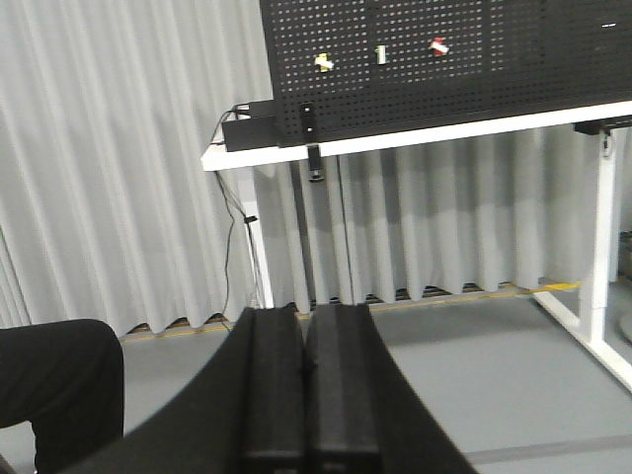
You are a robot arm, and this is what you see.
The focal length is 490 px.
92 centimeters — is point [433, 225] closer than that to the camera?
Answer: No.
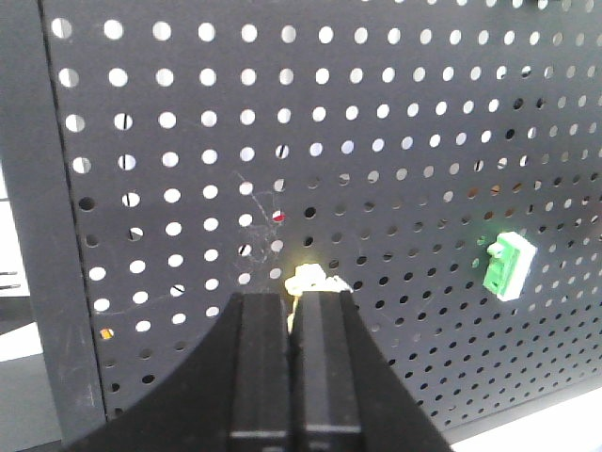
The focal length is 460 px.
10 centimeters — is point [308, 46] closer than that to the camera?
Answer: No.
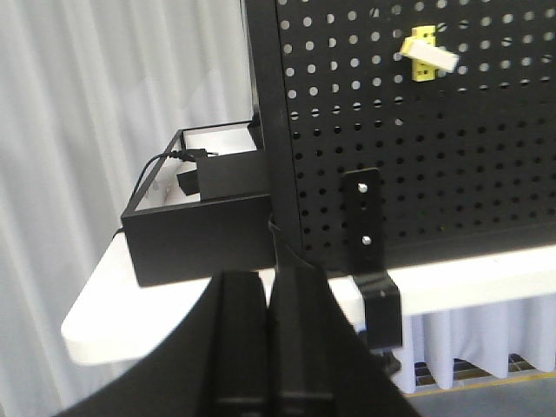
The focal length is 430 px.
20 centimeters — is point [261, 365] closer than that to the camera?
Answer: Yes.
